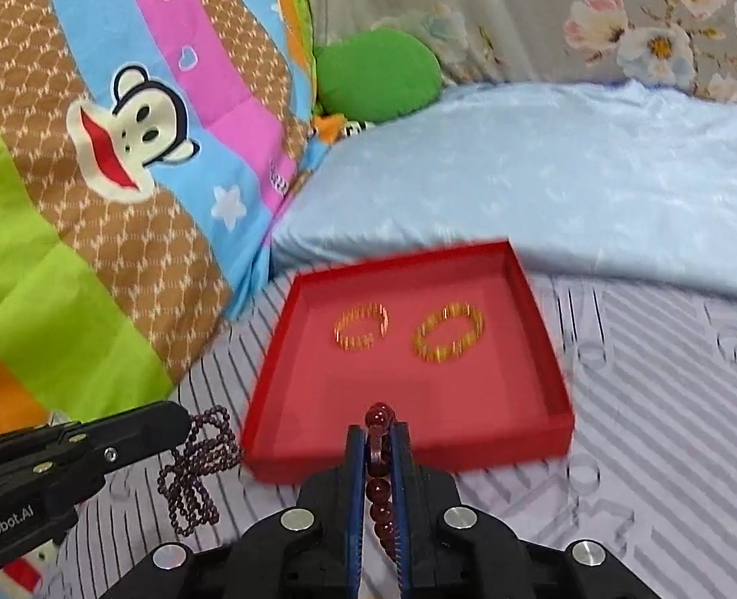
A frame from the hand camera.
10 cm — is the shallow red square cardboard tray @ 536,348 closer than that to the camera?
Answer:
Nope.
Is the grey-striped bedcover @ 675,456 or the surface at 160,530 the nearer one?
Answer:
grey-striped bedcover @ 675,456
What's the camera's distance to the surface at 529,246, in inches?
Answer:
16.9
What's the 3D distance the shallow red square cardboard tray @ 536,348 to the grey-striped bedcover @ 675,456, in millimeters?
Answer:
152
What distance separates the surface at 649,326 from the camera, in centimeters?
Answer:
32.7
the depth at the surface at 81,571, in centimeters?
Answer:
25.6
